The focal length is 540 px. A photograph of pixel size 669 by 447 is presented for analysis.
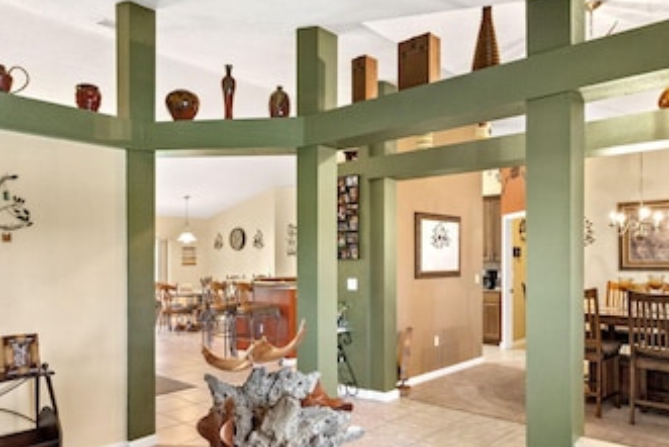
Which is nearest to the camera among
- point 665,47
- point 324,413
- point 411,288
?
point 324,413

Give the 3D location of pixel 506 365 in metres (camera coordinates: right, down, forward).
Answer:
(2.26, 1.92, 7.17)

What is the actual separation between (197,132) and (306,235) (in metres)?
1.10

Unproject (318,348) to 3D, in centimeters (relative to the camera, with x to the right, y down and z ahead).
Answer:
(-13, 95, 395)

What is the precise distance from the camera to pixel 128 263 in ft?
12.9

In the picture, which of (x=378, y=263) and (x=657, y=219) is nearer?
(x=378, y=263)

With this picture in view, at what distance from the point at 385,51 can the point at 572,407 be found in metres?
3.59

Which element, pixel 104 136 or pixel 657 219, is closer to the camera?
pixel 104 136

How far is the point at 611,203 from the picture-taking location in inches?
278

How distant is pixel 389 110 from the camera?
11.9ft

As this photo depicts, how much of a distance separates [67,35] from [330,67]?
227 cm

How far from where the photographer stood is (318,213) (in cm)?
403

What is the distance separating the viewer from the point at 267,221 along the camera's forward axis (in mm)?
11394

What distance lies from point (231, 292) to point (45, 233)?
5.74m

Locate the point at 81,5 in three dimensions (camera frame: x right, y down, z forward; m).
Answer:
(-1.81, -1.53, 3.89)

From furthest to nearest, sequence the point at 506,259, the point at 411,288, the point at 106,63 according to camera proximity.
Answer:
the point at 506,259
the point at 411,288
the point at 106,63

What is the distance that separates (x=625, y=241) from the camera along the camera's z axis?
6.93m

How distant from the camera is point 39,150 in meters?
3.52

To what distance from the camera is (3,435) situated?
3.13 meters

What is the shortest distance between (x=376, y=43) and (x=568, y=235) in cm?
280

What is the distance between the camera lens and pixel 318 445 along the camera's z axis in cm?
209

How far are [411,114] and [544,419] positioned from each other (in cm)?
194

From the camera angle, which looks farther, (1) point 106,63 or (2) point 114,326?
(1) point 106,63
